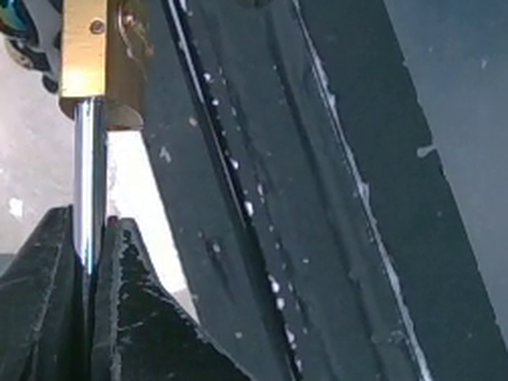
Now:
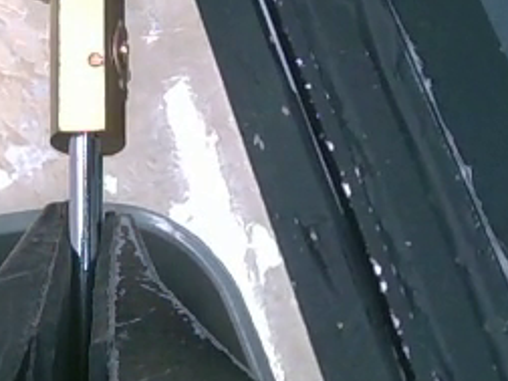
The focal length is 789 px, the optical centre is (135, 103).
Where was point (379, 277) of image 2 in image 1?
[277, 294]
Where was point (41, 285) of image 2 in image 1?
on the gripper
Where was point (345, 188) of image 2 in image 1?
[248, 206]
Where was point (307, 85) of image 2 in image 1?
[214, 101]
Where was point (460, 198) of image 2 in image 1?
[356, 215]
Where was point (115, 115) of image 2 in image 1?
moved
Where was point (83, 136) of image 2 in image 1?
moved
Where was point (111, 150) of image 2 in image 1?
moved
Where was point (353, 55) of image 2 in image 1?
[261, 69]
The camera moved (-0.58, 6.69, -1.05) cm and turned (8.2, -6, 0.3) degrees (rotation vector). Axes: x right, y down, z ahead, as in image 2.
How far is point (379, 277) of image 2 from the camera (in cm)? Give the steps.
Same point in image 1: (277, 294)
Lens distortion: small
Corrected for the turn = (277, 294) rotated by (-8.2, 6, -0.3) degrees = (375, 425)
Shift in y = 425 - 277 = 148 px
Pixels from centre = 425 - 103 = 322 px
Depth = (focal length × move down - pixels from centre × move ahead) / shift = (789 × 6.69 - 322 × (-1.05)) / 148 = (5278.41 - (-338.1)) / 148 = 5616.51 / 148 = 37.9 cm
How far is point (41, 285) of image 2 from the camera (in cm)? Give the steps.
Same point in image 1: it moves with the camera, so can't triangulate
Depth by eye ≈ 10.4 cm
